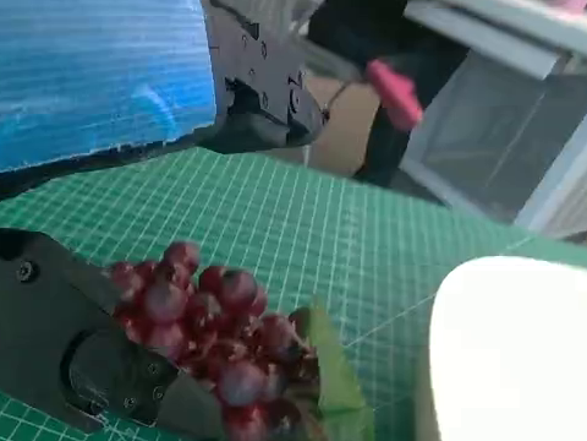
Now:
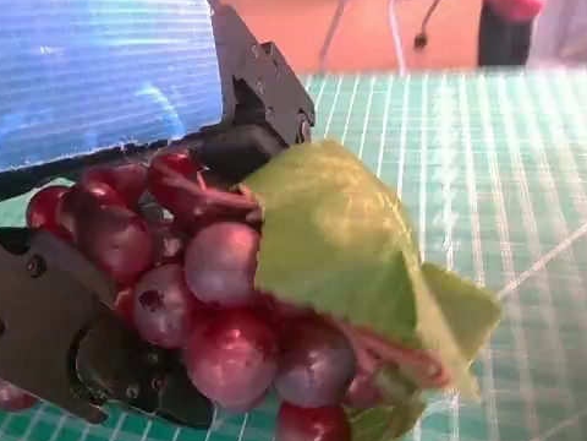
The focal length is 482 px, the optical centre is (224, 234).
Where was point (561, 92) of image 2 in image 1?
[420, 217]
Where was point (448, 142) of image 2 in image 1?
[351, 234]
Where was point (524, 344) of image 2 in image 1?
[377, 361]
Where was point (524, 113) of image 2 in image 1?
[397, 225]
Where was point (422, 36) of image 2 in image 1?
[326, 113]
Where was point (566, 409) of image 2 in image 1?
[391, 396]
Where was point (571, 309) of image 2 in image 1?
[402, 347]
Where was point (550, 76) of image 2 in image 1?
[416, 203]
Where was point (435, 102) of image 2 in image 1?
[348, 203]
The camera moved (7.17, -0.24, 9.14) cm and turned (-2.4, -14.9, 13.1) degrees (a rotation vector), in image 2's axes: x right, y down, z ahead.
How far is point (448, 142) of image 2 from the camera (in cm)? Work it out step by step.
Match in image 1: (351, 234)
Lens distortion: small
With the camera's turn undone = (351, 234) rotated by (2.4, 14.9, -13.1) degrees = (491, 165)
Parallax in x = 491 - 448 = 43 px
Pixels from centre = 491 - 224 = 267 px
Depth = (focal length * move right - pixels from centre * move ahead) / parallax = (482 * 7.17 - 267 * 9.14) / 43 = (3455.94 - 2440.38) / 43 = 1015.56 / 43 = 23.6 cm
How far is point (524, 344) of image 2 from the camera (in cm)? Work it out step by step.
Match in image 1: (377, 361)
Lens distortion: small
With the camera's turn undone = (377, 361) rotated by (2.4, 14.9, -13.1) degrees = (555, 297)
Parallax in y = 297 - 344 = -47 px
Pixels from centre = 297 - 234 = 63 px
Depth = (focal length * move down - pixels from centre * move ahead) / parallax = (482 * (-0.24) - 63 * 9.14) / (-47) = (-115.68 - 575.82) / (-47) = -691.5 / (-47) = 14.7 cm
